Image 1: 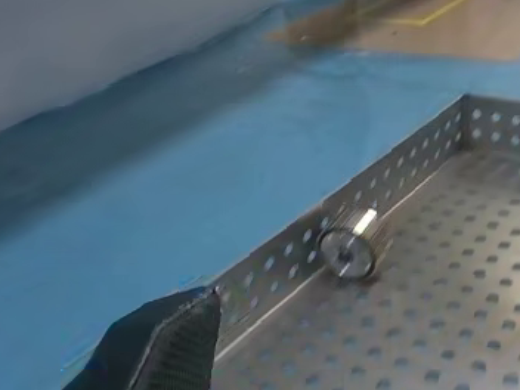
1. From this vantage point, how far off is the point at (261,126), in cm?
Looks like 52.5 centimeters.
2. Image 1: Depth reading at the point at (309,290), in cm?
31.1 centimeters from the camera.
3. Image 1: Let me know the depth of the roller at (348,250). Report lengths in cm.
30.4 centimeters or so.
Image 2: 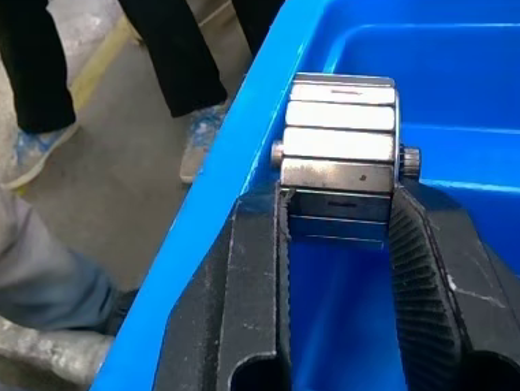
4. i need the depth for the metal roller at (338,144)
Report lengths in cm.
9.8 centimeters, roughly.
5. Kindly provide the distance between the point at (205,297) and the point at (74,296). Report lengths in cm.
They're about 84.1 centimeters apart.
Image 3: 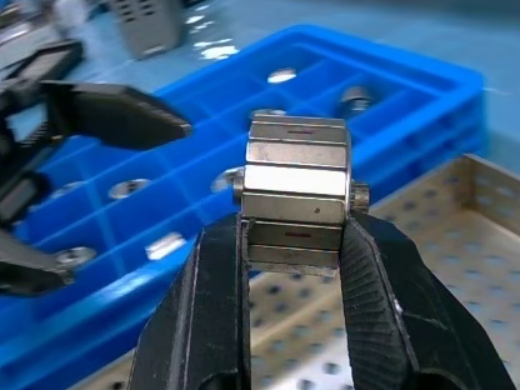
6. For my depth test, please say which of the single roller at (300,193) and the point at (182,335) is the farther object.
It's the single roller at (300,193).
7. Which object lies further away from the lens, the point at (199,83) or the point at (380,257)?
Looks like the point at (199,83).
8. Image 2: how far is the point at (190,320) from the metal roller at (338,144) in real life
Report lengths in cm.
About 4.6 centimeters, straight-line.
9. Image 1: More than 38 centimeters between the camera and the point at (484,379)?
No.
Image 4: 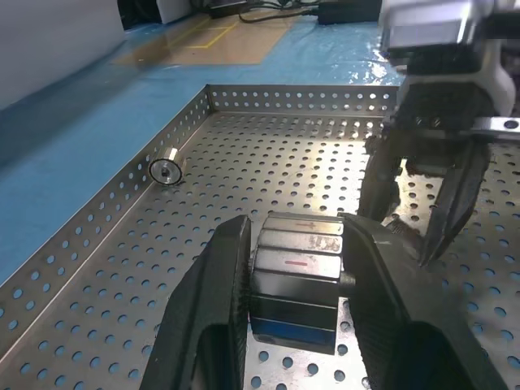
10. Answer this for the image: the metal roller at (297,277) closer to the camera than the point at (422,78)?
Yes.
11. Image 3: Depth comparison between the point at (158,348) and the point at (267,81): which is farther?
I'd go with the point at (267,81).
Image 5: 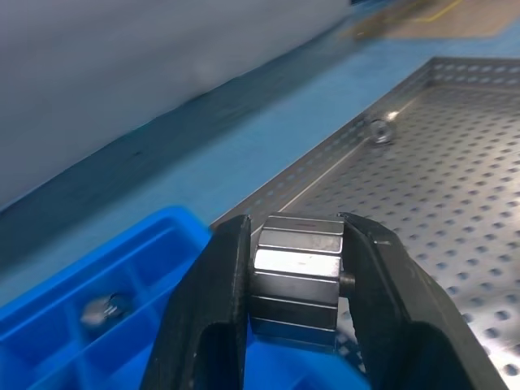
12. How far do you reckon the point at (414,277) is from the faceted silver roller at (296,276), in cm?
It's about 2.6 centimeters.
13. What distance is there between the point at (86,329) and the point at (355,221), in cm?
25.2 centimeters
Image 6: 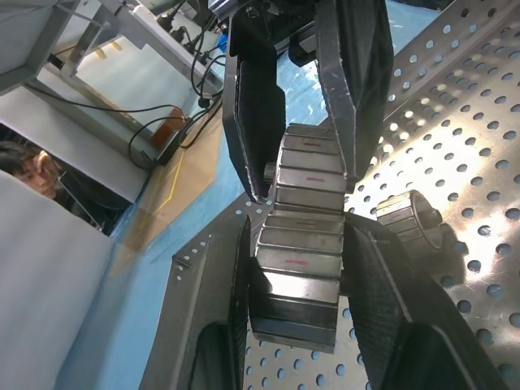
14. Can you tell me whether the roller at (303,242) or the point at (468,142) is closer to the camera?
The roller at (303,242).
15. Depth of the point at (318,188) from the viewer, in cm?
It's about 9.2 centimeters away.
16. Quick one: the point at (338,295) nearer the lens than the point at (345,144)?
Yes.
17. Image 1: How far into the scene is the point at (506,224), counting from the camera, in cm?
It's 32.2 centimeters away.
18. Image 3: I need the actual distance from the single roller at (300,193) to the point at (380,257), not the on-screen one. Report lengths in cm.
About 2.5 centimeters, straight-line.
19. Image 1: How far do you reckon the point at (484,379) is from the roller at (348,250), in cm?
roughly 10.1 centimeters
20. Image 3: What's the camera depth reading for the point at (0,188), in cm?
19.0 centimeters from the camera.
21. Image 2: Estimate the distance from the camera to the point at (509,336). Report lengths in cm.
That's 6.1 centimeters.
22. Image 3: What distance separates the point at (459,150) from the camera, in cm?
I'd say 28.7 centimeters.
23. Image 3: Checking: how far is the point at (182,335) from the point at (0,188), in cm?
My estimate is 15.7 centimeters.
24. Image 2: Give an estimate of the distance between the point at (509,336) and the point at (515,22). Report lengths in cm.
That's roughly 10.1 centimeters.
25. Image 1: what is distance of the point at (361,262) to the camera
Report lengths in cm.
Close to 30.3 centimeters.
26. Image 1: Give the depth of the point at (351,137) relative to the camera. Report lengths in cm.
46.9 centimeters from the camera.
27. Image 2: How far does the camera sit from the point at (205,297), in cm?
About 6.9 centimeters.
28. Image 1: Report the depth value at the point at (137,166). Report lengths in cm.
That's 50.4 centimeters.
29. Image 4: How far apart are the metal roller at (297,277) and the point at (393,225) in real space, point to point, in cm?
Roughly 20.4 centimeters in a straight line.
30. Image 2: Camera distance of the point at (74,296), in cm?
Approximately 85.1 centimeters.
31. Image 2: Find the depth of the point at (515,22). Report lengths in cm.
Looks like 13.3 centimeters.
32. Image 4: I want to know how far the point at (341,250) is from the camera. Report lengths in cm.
Approximately 7.9 centimeters.
